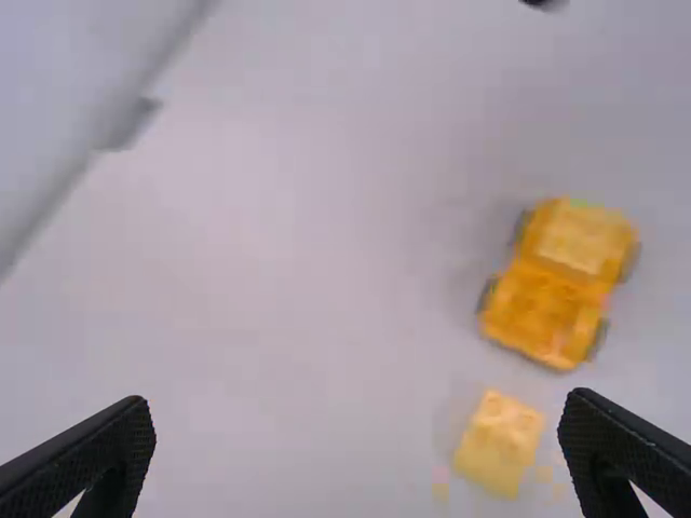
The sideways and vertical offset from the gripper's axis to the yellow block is 73 mm to the right and 103 mm down.
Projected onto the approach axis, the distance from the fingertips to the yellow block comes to 80 mm.
